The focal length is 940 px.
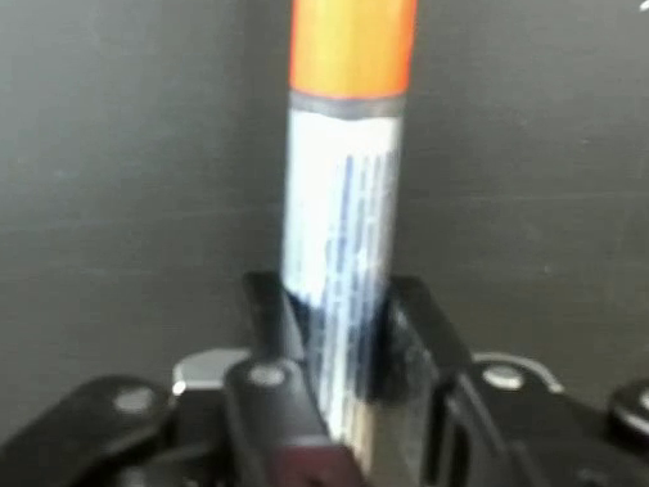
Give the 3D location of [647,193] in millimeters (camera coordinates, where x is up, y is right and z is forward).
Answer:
(10, 61, 194)

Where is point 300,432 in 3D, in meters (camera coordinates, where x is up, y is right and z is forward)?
(-0.022, -0.003, 0.111)

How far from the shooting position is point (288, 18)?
174 millimetres

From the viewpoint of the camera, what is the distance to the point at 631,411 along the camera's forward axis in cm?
12.8

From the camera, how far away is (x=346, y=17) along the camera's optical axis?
5.64 inches

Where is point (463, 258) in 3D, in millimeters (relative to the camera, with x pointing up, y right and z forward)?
(-3, 27, 195)

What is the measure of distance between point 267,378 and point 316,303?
0.114 ft

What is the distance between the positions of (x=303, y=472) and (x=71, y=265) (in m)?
0.100

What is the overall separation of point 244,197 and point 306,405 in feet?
0.235

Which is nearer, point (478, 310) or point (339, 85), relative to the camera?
point (339, 85)

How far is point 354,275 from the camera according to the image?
0.523 feet

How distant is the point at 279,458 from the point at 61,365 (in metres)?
0.104

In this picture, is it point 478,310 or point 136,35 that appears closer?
point 136,35

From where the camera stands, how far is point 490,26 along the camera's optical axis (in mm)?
179

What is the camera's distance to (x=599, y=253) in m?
0.198

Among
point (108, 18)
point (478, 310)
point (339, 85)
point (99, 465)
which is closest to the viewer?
point (99, 465)

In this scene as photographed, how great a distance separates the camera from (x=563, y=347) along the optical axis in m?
0.205

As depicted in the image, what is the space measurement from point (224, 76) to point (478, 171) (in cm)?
5.2

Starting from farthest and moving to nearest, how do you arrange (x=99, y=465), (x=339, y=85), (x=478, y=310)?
(x=478, y=310)
(x=339, y=85)
(x=99, y=465)

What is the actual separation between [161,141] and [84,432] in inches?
3.19

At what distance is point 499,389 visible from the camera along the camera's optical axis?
13.1 centimetres

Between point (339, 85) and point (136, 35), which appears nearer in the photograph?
point (339, 85)

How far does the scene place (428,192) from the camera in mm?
189
